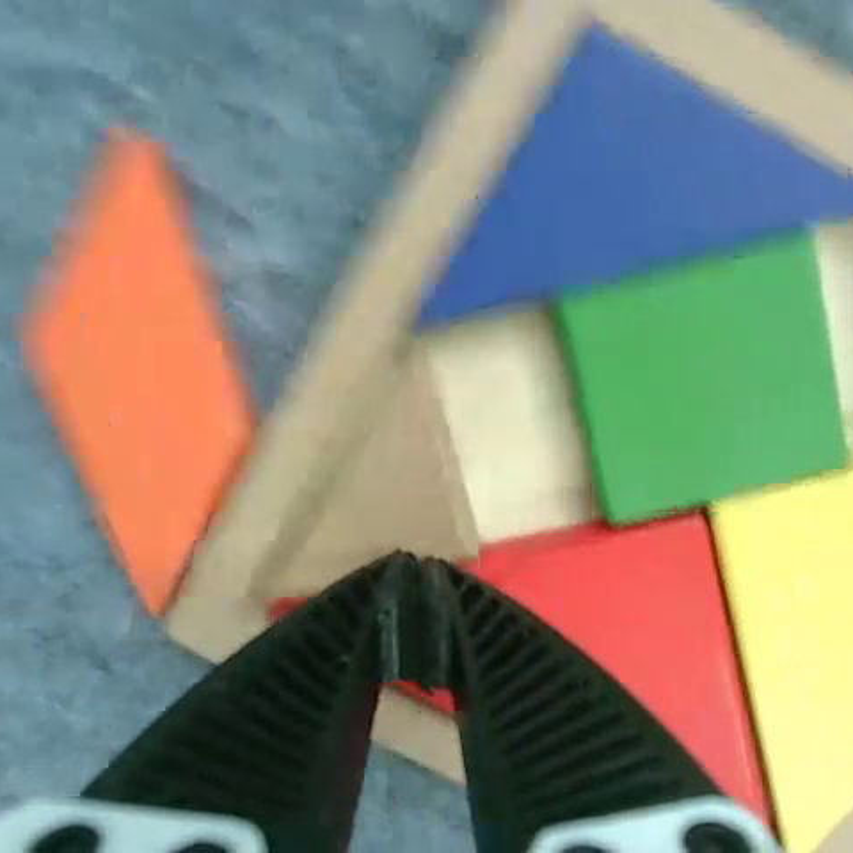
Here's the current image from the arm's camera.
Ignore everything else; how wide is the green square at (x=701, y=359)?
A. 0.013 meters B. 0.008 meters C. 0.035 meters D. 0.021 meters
C
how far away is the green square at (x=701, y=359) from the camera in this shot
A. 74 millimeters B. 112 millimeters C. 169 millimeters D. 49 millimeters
B
